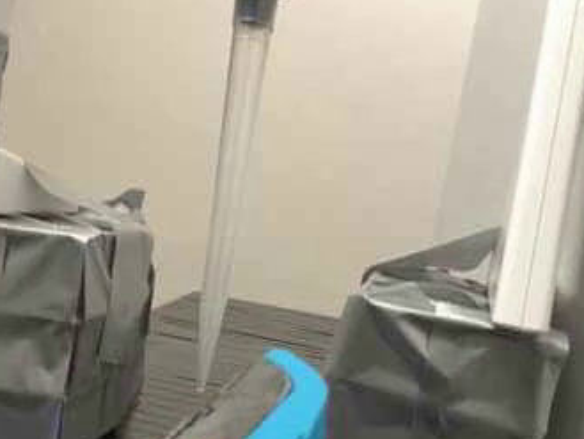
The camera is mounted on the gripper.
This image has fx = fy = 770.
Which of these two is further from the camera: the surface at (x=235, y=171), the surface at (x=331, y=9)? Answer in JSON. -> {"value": "surface at (x=331, y=9)"}
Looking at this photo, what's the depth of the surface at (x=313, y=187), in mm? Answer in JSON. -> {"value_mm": 858}
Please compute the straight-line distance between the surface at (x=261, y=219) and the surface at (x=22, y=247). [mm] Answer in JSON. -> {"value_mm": 532}
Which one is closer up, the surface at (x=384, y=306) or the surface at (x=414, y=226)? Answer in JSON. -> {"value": "surface at (x=384, y=306)"}
